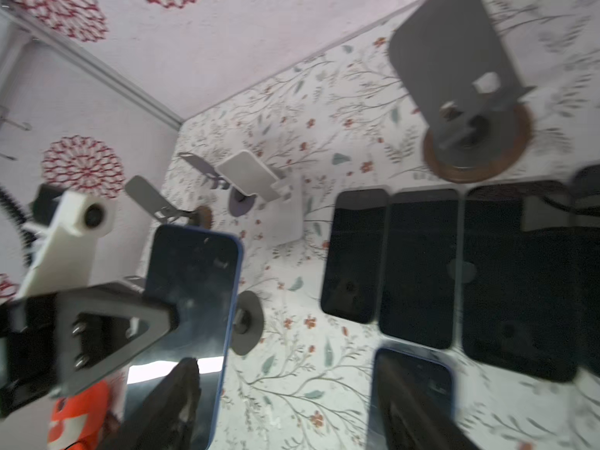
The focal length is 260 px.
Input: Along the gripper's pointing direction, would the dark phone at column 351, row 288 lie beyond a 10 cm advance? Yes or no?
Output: Yes
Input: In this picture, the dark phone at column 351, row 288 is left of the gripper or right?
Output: Right
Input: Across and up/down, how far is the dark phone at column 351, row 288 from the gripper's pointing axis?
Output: 7.5 cm right and 10.8 cm down
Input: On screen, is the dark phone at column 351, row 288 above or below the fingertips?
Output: Above
